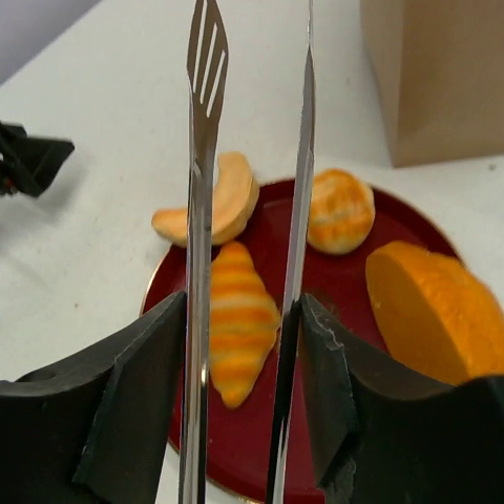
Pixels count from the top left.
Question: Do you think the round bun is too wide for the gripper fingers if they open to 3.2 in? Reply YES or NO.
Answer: NO

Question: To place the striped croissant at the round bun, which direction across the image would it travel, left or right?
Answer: right

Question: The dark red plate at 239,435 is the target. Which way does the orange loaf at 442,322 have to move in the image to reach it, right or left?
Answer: left

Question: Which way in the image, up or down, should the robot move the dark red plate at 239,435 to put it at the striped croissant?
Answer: up

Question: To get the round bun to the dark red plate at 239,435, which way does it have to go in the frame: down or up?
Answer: down

